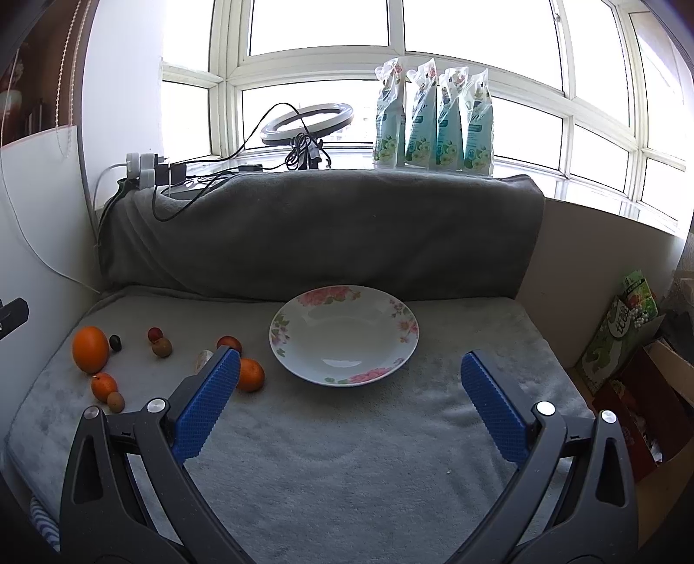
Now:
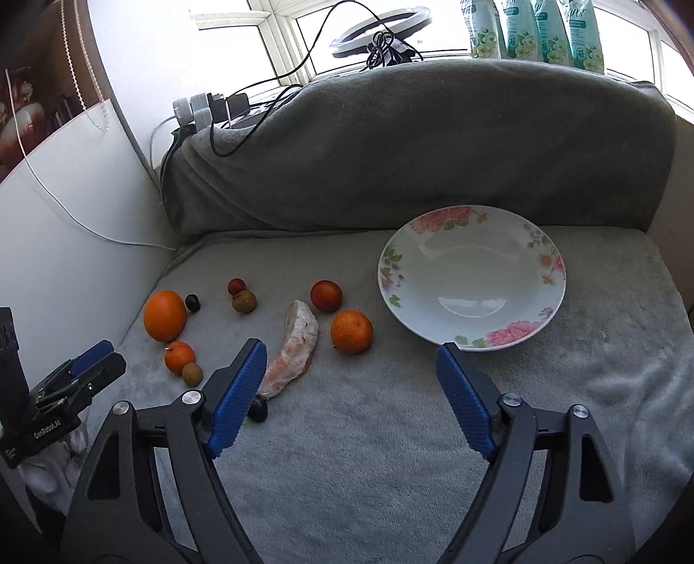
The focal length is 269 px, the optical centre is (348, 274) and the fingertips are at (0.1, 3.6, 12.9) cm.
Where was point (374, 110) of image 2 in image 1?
[280, 207]
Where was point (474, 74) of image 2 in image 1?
[360, 184]
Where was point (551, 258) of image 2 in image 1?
[409, 324]
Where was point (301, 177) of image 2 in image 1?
[217, 251]
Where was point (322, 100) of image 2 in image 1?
[244, 191]
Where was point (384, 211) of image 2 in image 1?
[279, 285]
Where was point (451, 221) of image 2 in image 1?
[330, 297]
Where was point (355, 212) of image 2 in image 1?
[255, 285]
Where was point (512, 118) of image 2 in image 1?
[385, 217]
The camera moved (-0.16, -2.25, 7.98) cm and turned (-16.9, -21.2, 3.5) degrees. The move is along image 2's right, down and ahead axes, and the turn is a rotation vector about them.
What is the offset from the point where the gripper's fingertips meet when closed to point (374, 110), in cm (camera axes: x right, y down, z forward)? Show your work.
Same point in image 1: (280, 207)
Lens distortion: too large to triangulate
Depth by eye ~ 22.8 cm
Right of the camera ~ 2.6 cm
Down from the camera ~ -16.1 cm
Offset = (right, down, depth) - fingertips = (2.6, -16.1, 22.8) - (0.1, 3.6, 12.9) = (2.5, -19.7, 9.9) cm
Between the fingers? no
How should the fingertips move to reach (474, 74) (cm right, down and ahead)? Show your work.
Same point in image 1: (360, 184)
Lens distortion: too large to triangulate
Depth by eye ~ 17.8 cm
Right of the camera ~ 11.8 cm
Down from the camera ~ -18.6 cm
Offset = (right, down, depth) - fingertips = (11.8, -18.6, 17.8) - (0.1, 3.6, 12.9) = (11.7, -22.2, 4.9) cm
Between the fingers? no
